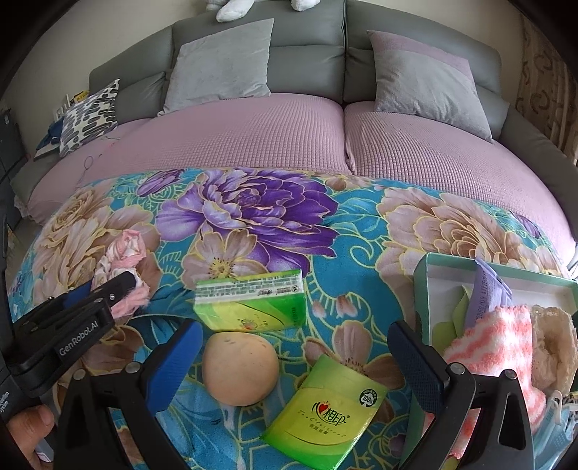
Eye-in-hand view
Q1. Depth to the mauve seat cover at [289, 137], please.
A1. Roughly 13.8 inches.

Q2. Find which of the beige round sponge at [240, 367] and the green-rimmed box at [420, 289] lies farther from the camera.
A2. The green-rimmed box.

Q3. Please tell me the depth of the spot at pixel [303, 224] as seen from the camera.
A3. Roughly 8.2 inches.

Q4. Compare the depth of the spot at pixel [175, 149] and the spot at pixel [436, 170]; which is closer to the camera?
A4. The spot at pixel [436, 170].

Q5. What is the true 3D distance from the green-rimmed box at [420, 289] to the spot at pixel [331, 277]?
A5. Roughly 2.8 inches.

